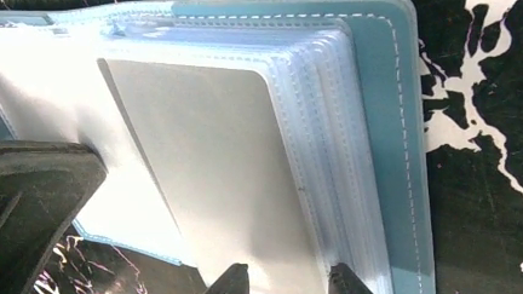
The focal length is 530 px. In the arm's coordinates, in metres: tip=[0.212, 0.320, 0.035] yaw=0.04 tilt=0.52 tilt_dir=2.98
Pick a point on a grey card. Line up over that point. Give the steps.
Grey card: at (197, 113)
Spot straight below the gripper: (293, 264)
Offset right in the picture ≈ -0.026 m
Offset up in the picture ≈ 0.044 m
Picture right, in the arm's axes = (cos(yaw), sin(yaw)) = (cos(0.04), sin(0.04)) = (0.999, 0.040)
Picture up, in the arm's axes = (-sin(yaw), cos(yaw)) = (-0.040, 0.999)
Move = offset right · picture right + offset up · picture up = -0.026 · (0.999, 0.040) + 0.044 · (-0.040, 0.999) = (-0.028, 0.043) m
New position = tip + move = (0.212, 0.320) + (-0.028, 0.043) = (0.184, 0.363) m
Length of the move = √((-0.028)² + 0.043²) = 0.051 m
Lined up before moving (within 0.02 m)? 0.051 ≥ 0.02, so no
